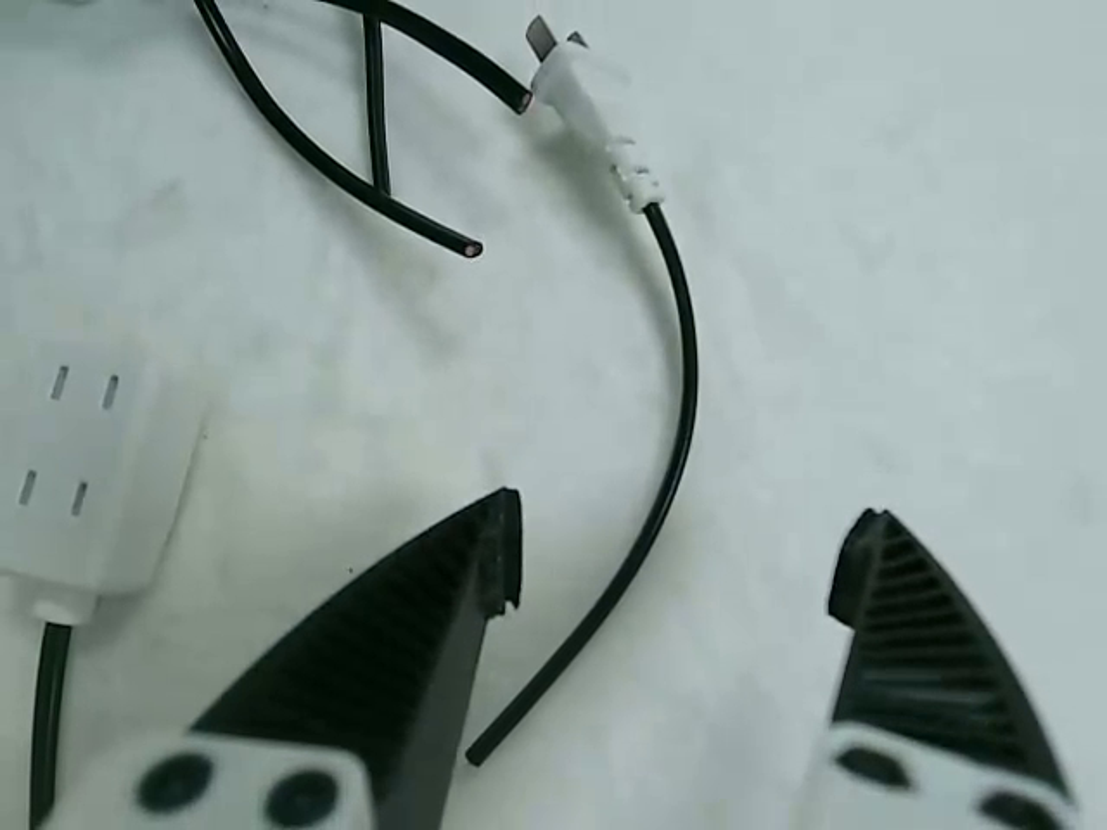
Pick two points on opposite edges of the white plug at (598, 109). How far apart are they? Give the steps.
True size ≈ 1.5 cm
Endpoints: (573, 131), (628, 84)
Apparent size = √((628 − 573)² + (131 − 84)²) = 72 px
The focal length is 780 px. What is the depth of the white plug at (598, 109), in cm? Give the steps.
Distance from the camera = focal length × true size / apparent size = 780 × 1.5 / 72 = 16.2 cm
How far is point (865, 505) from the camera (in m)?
0.160
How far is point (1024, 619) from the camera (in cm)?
15.2
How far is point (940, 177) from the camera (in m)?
0.176
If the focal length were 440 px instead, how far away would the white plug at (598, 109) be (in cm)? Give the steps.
Distance from the camera = focal length × true size / apparent size = 440 × 1.5 / 72 = 9.2 cm
